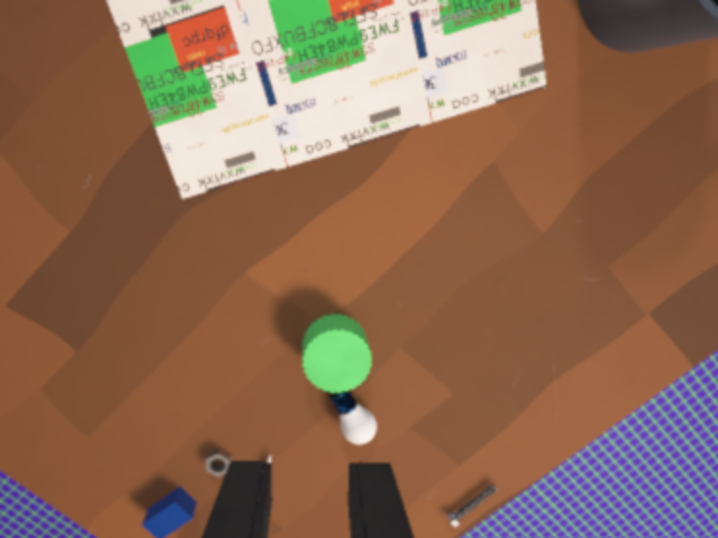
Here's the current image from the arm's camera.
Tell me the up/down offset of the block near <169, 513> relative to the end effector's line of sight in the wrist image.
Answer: down by 15.8 cm
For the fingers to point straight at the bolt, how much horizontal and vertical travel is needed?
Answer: right by 11.0 cm, then down by 16.5 cm
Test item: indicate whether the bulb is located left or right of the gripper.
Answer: right
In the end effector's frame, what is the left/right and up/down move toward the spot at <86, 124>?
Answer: left by 12.4 cm, then up by 8.9 cm
